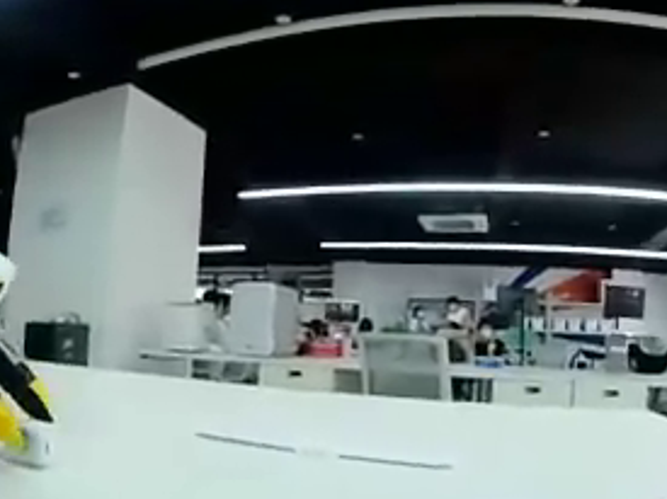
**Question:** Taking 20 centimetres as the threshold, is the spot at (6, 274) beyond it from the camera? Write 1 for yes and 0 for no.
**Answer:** 1

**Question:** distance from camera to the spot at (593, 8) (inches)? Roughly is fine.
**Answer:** 98 inches

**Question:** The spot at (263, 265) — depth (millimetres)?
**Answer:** 5676 millimetres

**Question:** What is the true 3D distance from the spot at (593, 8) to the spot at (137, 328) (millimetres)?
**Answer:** 3597 millimetres

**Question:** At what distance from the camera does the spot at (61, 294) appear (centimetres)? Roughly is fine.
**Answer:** 313 centimetres

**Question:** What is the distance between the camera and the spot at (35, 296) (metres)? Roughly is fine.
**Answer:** 3.18 metres

